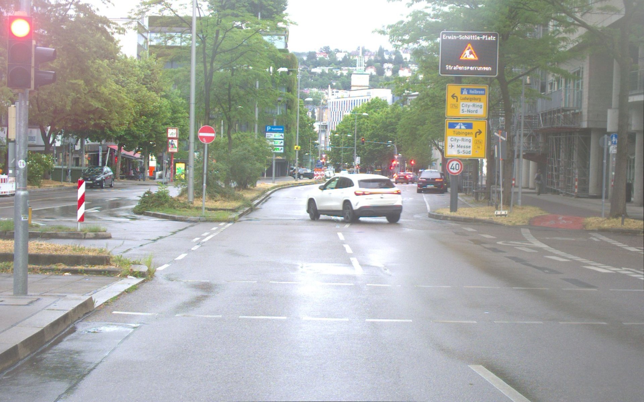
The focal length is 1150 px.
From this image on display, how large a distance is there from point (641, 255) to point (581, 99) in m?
48.7

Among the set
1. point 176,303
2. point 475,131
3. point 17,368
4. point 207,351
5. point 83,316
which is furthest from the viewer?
point 475,131

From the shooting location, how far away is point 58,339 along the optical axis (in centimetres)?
1056

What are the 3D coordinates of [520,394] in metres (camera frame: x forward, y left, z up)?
(8.40, -1.47, -1.43)

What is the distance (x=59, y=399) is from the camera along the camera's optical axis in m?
8.11

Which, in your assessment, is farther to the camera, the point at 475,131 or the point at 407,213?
the point at 475,131

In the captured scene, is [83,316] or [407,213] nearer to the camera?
[83,316]

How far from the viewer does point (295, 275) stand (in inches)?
711

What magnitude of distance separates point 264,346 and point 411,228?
76.9ft

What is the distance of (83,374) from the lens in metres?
8.92

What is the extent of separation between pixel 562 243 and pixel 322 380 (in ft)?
68.0

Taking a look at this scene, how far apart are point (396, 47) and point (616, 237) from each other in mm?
13249

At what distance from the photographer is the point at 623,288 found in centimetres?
1742

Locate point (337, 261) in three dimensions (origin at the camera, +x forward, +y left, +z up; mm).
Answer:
(20904, -321, -1165)

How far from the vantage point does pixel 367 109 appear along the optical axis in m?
42.0

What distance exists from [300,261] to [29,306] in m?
9.59

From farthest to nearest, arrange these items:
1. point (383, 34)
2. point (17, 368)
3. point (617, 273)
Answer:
point (383, 34), point (617, 273), point (17, 368)

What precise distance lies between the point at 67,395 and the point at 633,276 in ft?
42.8

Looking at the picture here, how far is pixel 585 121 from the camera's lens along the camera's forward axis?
6991cm

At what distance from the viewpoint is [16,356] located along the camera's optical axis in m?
9.13

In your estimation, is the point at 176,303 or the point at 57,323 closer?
the point at 57,323

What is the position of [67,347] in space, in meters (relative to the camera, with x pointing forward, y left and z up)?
(10.40, 2.29, -1.35)

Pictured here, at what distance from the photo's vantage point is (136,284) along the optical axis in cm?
1552
